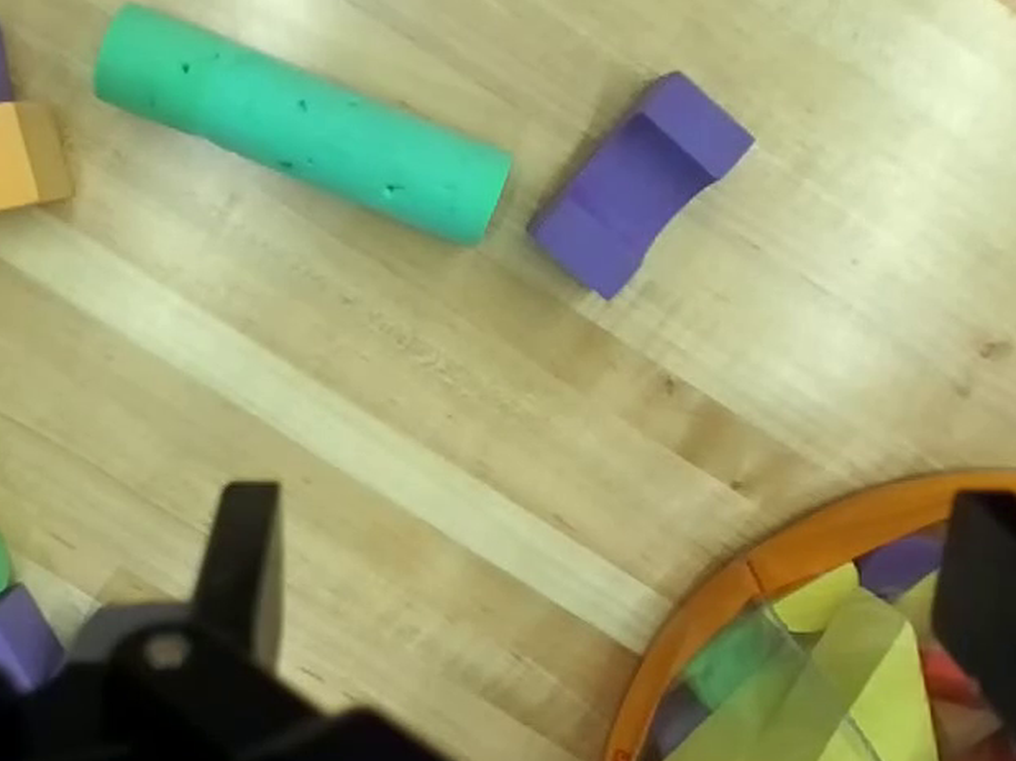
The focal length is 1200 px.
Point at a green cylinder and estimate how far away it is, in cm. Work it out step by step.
Position in the image: (176, 76)
Edge pixels: (101, 44), (496, 203)
Span in the image = sqrt((496 - 101)^2 + (203 - 44)^2) = 426 px
Physical span: about 15.6 cm
Depth = focal length * physical span / span in the image = 1200 * 15.6 / 426 = 43.9 cm
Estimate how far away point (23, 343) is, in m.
0.491
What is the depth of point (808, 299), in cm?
47.4
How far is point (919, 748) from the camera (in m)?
0.399
